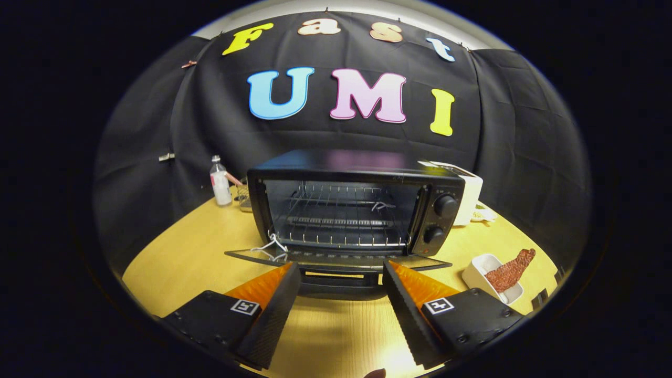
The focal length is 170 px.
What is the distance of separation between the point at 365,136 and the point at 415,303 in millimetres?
768

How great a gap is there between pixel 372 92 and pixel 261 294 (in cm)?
86.3

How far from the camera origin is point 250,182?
238 mm

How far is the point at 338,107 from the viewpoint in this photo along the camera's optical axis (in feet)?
2.209

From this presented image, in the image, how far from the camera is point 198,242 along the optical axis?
0.307 metres

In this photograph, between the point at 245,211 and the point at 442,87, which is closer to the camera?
the point at 245,211

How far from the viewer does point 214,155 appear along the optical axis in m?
0.678

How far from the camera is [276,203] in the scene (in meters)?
0.303

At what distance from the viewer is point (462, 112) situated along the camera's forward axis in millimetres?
697

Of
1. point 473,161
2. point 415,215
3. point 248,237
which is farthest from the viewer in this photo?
point 473,161

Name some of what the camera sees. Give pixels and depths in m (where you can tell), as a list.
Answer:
- white string (270,245)
- wire rack (341,220)
- white appliance (467,197): 0.361 m
- small plastic bottle (220,182): 0.474 m
- small white dish (485,268)
- black toaster oven (357,207)

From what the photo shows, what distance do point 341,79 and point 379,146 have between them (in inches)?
16.53

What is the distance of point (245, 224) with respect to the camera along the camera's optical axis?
1.355 feet

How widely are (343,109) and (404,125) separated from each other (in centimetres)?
30.4

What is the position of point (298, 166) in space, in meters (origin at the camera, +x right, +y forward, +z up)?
(-0.060, 0.240, 0.049)

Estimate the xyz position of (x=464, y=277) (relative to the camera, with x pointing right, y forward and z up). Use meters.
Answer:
(0.231, 0.222, -0.176)

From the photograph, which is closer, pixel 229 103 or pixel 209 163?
pixel 229 103

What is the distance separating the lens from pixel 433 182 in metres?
0.220
